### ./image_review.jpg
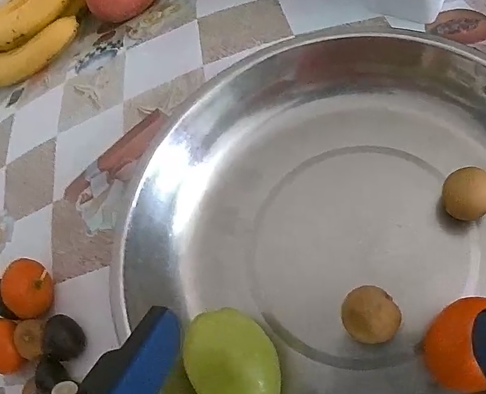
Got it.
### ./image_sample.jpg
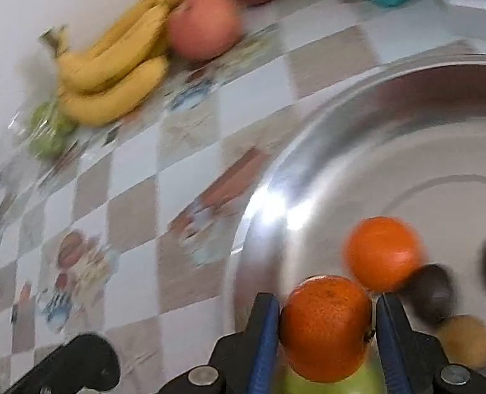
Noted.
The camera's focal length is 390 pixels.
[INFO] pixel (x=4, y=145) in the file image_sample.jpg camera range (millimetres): 552
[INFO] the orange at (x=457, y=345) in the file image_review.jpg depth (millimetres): 116
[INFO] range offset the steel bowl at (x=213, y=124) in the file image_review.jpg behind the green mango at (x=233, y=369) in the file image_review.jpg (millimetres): 71
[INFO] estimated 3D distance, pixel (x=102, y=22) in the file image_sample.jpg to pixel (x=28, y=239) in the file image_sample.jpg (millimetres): 292
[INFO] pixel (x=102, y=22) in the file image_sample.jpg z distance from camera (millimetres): 460
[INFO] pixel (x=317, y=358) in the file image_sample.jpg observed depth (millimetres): 111
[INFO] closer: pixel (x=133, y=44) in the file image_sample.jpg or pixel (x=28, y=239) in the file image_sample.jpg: pixel (x=133, y=44) in the file image_sample.jpg
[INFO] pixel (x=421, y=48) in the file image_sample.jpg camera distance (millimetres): 234
